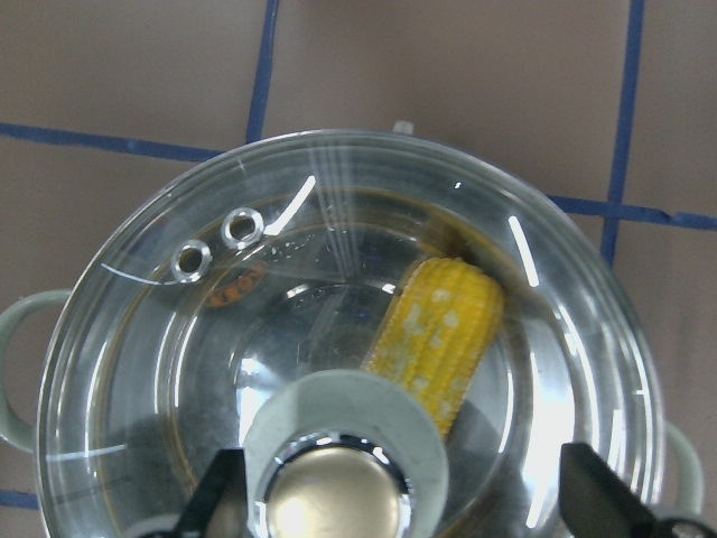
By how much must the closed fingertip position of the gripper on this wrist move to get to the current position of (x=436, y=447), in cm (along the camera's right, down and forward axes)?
(1.3, 0.2, 1.3)

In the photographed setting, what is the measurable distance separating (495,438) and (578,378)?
76 millimetres

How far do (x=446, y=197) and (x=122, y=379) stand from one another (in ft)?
0.539

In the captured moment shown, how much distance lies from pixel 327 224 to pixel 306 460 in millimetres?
141

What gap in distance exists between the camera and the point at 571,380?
22.7 centimetres

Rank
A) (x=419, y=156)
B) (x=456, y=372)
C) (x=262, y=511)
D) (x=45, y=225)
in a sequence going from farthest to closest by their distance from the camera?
(x=45, y=225) → (x=456, y=372) → (x=419, y=156) → (x=262, y=511)

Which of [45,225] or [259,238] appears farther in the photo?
[45,225]

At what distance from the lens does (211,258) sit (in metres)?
0.240

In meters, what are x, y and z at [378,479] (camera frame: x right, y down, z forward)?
(0.005, 0.057, 0.142)

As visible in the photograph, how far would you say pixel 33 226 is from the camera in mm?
339

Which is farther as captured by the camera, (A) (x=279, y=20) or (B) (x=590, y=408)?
(A) (x=279, y=20)

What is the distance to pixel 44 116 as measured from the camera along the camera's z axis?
1.115ft

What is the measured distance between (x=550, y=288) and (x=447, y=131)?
15.5 cm

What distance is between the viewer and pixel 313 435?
0.151 m

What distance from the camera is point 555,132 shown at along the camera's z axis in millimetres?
340

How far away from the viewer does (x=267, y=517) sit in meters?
0.144

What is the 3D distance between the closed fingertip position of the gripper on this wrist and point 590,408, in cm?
10.4

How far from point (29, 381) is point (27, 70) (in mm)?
204

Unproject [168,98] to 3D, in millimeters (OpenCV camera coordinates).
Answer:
(-126, -112, 340)

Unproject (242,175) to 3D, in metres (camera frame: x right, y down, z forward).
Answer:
(-0.049, -0.039, 0.217)

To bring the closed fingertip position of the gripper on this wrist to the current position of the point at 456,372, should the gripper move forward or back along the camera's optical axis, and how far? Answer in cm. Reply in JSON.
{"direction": "forward", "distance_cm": 8.4}

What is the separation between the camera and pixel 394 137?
21.6cm

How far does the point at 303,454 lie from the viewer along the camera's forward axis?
146mm

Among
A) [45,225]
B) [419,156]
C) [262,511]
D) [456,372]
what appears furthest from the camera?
[45,225]

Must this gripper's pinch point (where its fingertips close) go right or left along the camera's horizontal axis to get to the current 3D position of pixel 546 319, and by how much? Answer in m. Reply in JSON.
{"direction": "right", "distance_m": 0.070}

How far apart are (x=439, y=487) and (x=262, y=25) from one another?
11.86 inches

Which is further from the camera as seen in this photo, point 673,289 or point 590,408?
point 673,289
